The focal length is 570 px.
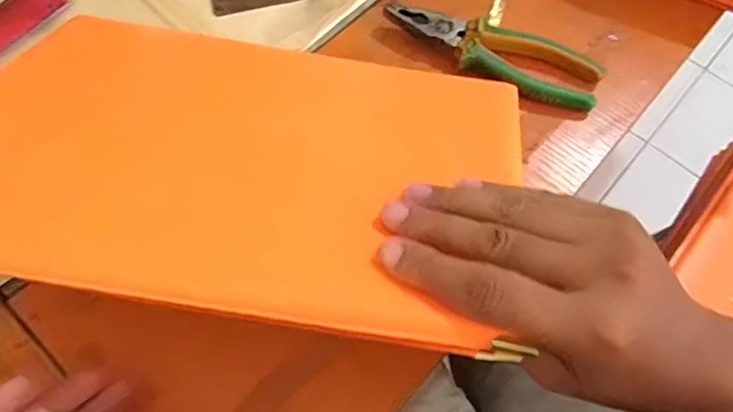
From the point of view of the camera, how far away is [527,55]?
426mm

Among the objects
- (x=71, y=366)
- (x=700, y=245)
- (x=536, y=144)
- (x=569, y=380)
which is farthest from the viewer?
(x=700, y=245)

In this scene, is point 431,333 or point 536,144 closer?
point 431,333

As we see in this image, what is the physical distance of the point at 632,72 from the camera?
44.2 cm

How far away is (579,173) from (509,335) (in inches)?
8.35

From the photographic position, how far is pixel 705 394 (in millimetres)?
263

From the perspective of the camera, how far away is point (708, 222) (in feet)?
1.747

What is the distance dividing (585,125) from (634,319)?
22.1 centimetres

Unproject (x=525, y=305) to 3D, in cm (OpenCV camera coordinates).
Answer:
(6.5, 4.0, 23.2)

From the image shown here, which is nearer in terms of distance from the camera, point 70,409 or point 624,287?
point 624,287

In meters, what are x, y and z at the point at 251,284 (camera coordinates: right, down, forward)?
(-0.053, 0.036, 0.273)

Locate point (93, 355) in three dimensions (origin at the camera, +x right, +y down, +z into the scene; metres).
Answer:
(-0.159, 0.087, 0.354)

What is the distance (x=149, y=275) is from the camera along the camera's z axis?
274 millimetres

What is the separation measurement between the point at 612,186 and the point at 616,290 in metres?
1.335

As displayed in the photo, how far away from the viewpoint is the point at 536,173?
404mm

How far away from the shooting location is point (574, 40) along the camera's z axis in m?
0.461

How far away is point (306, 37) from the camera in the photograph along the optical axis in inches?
17.81

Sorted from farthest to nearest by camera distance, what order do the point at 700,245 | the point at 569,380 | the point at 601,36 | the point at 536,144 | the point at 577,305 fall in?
the point at 700,245
the point at 601,36
the point at 536,144
the point at 569,380
the point at 577,305

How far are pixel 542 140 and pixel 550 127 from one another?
12 millimetres

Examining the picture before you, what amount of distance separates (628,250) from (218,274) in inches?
7.37

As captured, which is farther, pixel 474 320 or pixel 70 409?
pixel 70 409

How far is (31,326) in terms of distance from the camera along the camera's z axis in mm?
366

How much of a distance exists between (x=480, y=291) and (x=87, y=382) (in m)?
0.212
